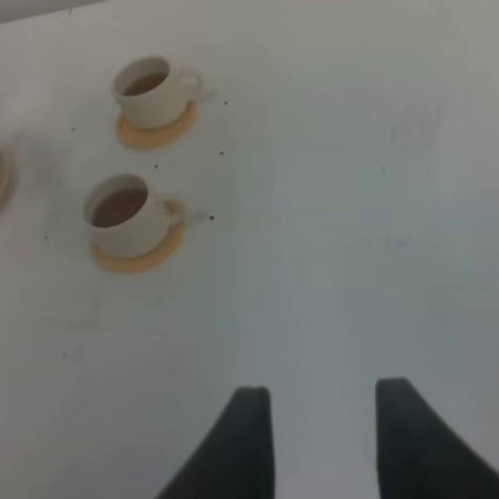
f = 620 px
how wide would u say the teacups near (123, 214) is 0.065 m
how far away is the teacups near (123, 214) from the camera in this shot 0.497 m
